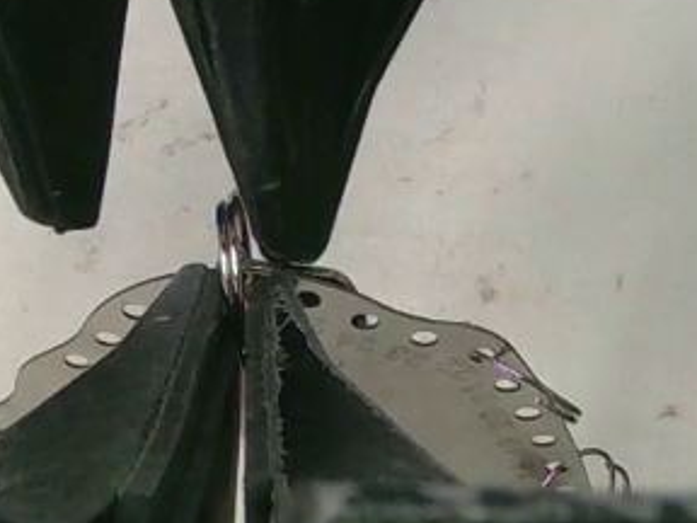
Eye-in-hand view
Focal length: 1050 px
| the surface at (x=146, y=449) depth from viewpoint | 8cm. |
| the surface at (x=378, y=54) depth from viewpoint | 16cm. |
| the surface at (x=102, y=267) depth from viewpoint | 40cm. |
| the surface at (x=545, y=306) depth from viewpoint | 35cm. |
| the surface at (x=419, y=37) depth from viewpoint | 45cm. |
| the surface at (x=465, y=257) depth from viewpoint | 37cm. |
